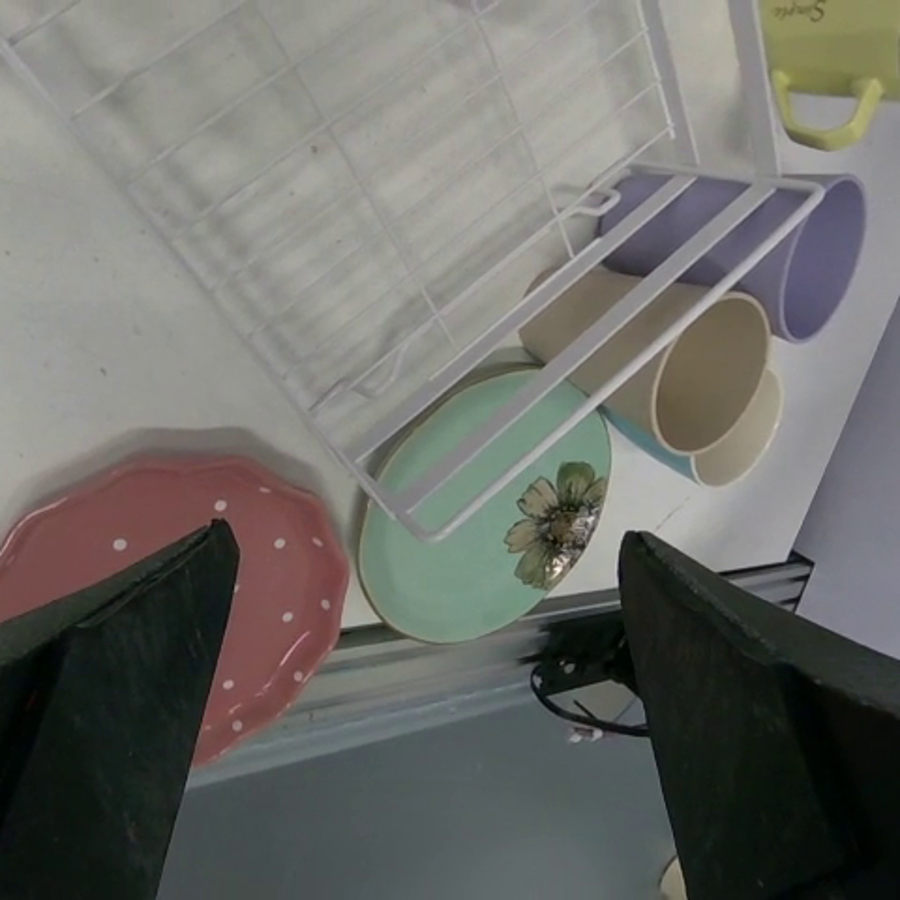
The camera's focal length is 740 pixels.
Input: If the camera had to face the yellow cup @ (867, 51) squarely, which way would it rotate, left or right?
Output: right
Input: Want the yellow cup @ (867, 51) farther from the image centre? Push it from which side, right or left?
Output: left
